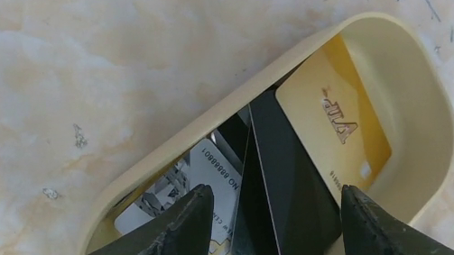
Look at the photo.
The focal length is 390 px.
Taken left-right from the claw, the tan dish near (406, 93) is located 7.3 centimeters right.
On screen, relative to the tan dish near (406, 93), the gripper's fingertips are lower.
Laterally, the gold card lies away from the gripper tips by 2.2 centimeters right.
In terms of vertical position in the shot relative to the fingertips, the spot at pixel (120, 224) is further down.
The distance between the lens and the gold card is 19.2 centimeters.
